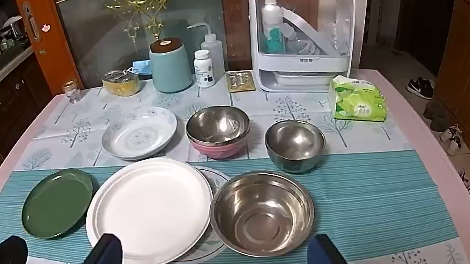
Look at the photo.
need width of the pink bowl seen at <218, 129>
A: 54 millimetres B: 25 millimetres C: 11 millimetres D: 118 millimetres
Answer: D
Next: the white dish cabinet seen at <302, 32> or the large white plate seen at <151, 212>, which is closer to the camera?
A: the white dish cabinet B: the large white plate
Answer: B
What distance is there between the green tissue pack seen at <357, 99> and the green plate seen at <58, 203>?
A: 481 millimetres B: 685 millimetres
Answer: B
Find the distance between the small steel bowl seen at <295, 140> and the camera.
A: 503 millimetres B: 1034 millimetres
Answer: A
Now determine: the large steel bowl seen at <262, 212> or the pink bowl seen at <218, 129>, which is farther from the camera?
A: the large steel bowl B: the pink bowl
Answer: B
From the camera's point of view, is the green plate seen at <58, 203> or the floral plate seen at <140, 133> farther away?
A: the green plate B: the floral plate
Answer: B
